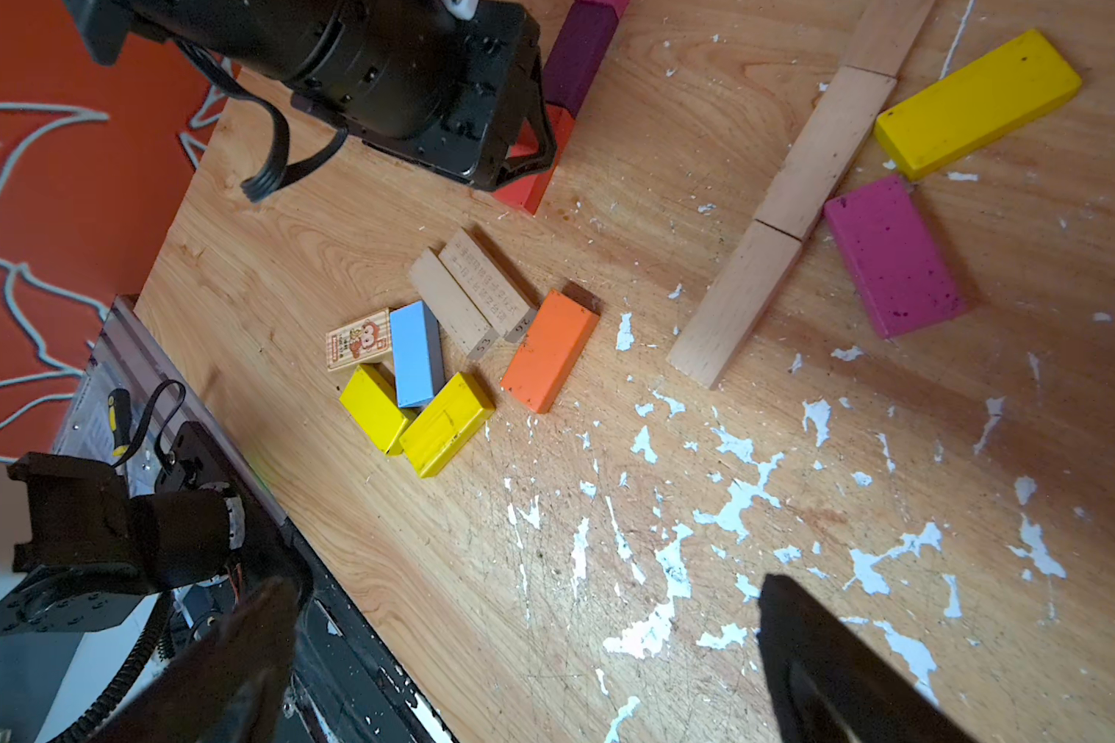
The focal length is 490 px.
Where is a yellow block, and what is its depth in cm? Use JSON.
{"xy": [1016, 81], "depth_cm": 19.8}
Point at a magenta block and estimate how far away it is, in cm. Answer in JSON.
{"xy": [893, 259], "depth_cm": 20.7}
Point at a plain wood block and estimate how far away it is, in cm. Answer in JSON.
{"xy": [722, 323], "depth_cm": 23.4}
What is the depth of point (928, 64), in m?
0.22
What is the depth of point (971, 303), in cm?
20.3
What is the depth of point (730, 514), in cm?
23.1
